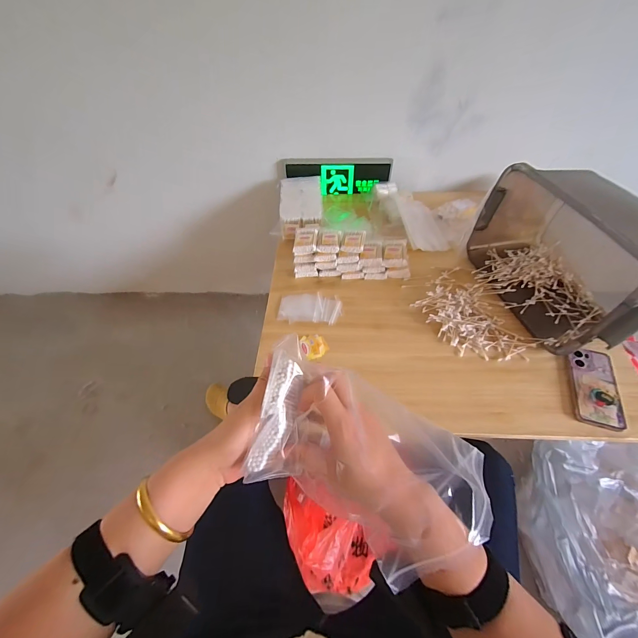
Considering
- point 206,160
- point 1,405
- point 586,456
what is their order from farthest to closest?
point 206,160 → point 1,405 → point 586,456

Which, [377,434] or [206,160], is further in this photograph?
[206,160]

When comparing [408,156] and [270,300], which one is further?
[408,156]

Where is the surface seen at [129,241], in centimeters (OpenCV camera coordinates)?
(-92.6, -38.1, 151.9)

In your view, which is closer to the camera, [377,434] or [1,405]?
[377,434]

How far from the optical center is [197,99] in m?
1.375

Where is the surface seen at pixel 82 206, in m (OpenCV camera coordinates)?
(-1.044, -0.496, 1.371)

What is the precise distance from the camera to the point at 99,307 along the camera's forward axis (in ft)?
4.793

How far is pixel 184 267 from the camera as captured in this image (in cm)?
160.1

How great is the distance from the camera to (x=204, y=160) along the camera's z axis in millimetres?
1499

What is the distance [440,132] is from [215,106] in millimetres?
1023

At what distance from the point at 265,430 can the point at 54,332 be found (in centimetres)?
156.6

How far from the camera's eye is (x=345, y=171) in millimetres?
994

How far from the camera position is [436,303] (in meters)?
0.730

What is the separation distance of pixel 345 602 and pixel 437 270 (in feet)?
2.344

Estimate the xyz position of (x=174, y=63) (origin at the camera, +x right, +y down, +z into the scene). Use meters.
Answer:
(-0.609, -1.074, 1.311)

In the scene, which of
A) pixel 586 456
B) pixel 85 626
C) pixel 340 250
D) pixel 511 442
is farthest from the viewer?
pixel 511 442

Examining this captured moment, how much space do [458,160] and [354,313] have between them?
645 mm

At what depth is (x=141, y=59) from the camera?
4.275ft

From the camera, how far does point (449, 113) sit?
885 millimetres

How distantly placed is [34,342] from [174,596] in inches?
61.36

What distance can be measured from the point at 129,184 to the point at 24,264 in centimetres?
62.5

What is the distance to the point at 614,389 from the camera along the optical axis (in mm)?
592
